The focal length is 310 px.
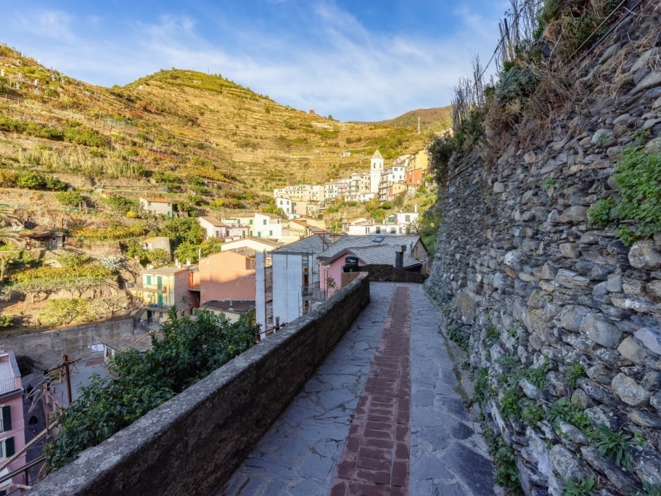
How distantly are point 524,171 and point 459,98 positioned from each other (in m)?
4.43

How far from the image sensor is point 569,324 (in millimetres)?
2172

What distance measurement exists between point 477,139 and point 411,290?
21.1ft

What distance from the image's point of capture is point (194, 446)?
6.99 feet

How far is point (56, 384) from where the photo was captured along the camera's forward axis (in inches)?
664

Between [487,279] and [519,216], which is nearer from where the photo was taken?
[519,216]

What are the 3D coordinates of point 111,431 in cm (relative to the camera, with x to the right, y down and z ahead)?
(-195, 164, 283)

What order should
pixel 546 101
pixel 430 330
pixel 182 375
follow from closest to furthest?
1. pixel 546 101
2. pixel 182 375
3. pixel 430 330

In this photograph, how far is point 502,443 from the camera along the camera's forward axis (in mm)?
2658

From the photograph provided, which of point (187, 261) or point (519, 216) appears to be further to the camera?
point (187, 261)

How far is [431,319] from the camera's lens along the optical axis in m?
7.29

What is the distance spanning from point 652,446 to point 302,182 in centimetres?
7510

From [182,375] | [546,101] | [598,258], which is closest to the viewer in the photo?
[598,258]

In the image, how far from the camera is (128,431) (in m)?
1.86

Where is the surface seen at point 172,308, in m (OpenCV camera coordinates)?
(-2.27, 0.87, 4.53)

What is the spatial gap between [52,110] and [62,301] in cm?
3914

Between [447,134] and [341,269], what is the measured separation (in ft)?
28.5

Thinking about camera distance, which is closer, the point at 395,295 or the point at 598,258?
the point at 598,258

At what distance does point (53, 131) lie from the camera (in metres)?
39.6

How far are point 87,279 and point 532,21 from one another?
3044 centimetres

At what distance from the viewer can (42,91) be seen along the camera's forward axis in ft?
161

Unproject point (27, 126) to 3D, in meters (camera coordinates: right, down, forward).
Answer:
(-35.87, -14.39, 37.88)

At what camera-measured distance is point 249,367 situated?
110 inches
